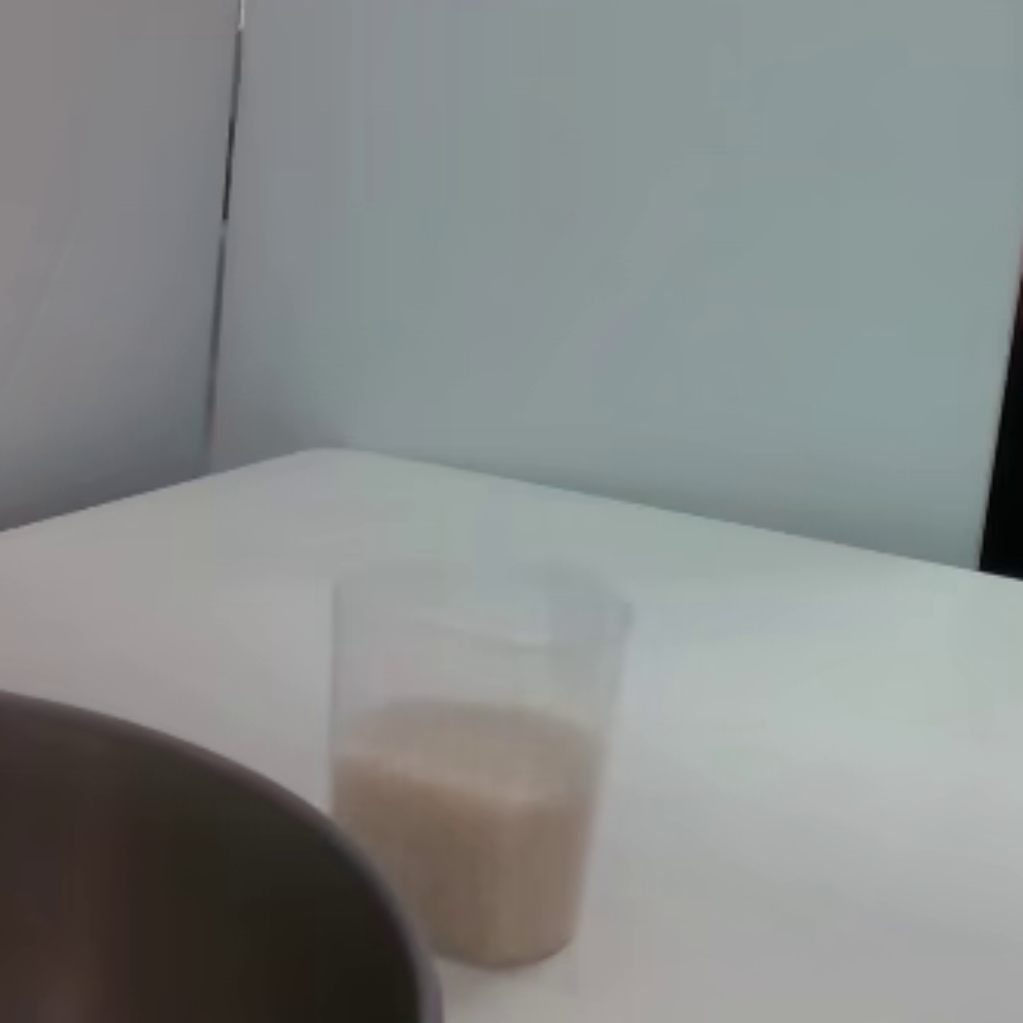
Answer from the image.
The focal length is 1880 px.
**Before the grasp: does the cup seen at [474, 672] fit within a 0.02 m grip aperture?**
Nope.

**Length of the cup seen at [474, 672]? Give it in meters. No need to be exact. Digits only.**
0.10

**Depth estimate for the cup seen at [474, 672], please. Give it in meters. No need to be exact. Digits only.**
0.39

